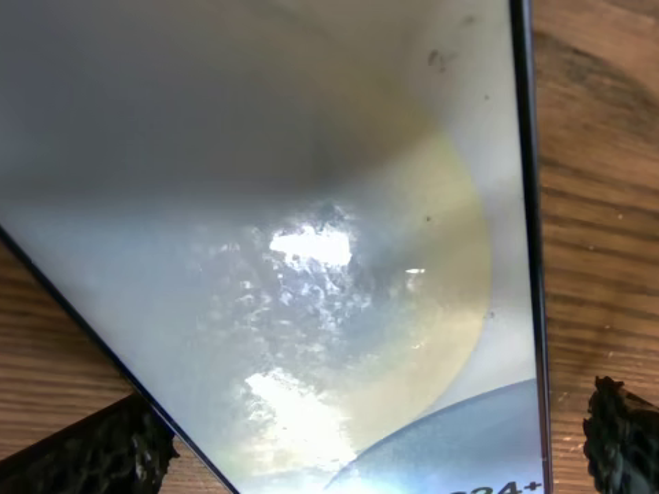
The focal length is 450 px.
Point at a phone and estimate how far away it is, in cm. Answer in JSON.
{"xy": [243, 163], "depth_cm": 6.7}
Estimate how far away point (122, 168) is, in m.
0.066
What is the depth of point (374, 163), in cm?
6.8
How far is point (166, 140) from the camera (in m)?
0.065
